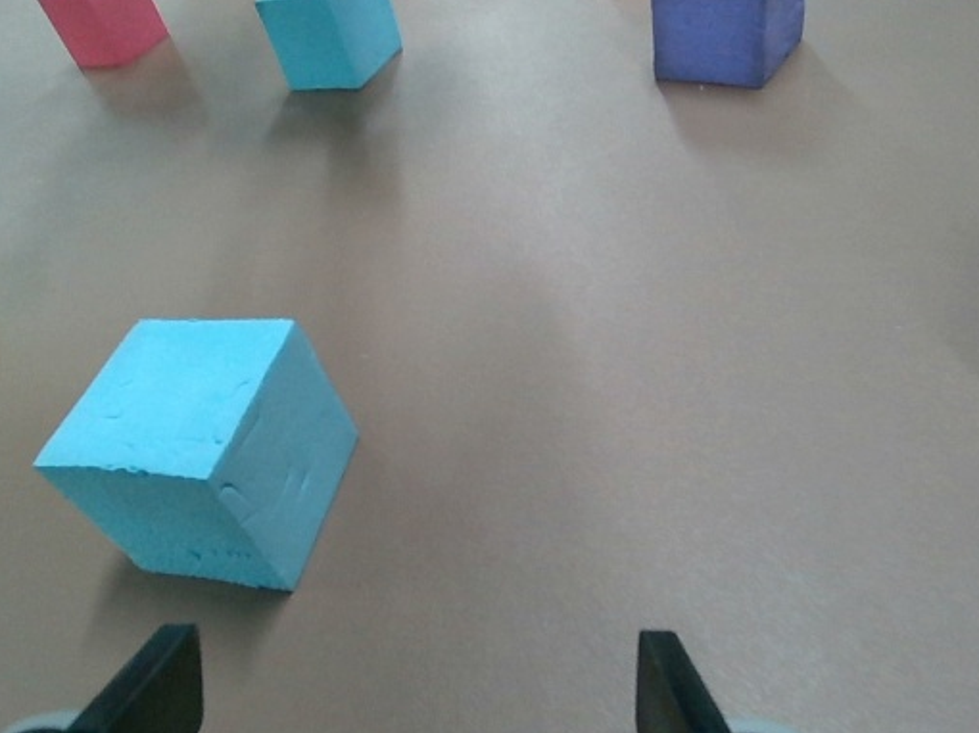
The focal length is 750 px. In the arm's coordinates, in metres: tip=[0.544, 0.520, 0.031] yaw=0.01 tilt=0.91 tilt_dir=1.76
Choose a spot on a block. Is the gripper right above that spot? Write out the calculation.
Block: at (204, 449)
Where the gripper would land: (466, 710)
Offset right in the image ~ -0.056 m
Offset up in the image ~ 0.051 m
Image right, in the arm's axes = (cos(yaw), sin(yaw)) = (cos(0.01), sin(0.01)) = (1.000, 0.010)
Image up, in the arm's axes = (-sin(yaw), cos(yaw)) = (-0.010, 1.000)
Move = offset right * image right + offset up * image up = -0.056 * (1.000, 0.010) + 0.051 * (-0.010, 1.000) = (-0.057, 0.050) m
New position = tip + move = (0.544, 0.520) + (-0.057, 0.050) = (0.487, 0.570) m
Distance to move = sqrt((-0.057)**2 + 0.050**2) = 0.076 m
Lined up (within 0.02 m)? 0.076 >= 0.02, so no
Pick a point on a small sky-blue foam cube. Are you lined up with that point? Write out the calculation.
Small sky-blue foam cube: at (331, 27)
Where the gripper would land: (466, 710)
Offset right in the image ~ -0.074 m
Offset up in the image ~ 0.398 m
Image right, in the arm's axes = (cos(yaw), sin(yaw)) = (cos(0.01), sin(0.01)) = (1.000, 0.010)
Image up, in the arm's axes = (-sin(yaw), cos(yaw)) = (-0.010, 1.000)
Move = offset right * image right + offset up * image up = -0.074 * (1.000, 0.010) + 0.398 * (-0.010, 1.000) = (-0.078, 0.397) m
New position = tip + move = (0.544, 0.520) + (-0.078, 0.397) = (0.466, 0.917) m
Distance to move = sqrt((-0.078)**2 + 0.397**2) = 0.405 m
Lined up (within 0.02 m)? 0.405 >= 0.02, so no
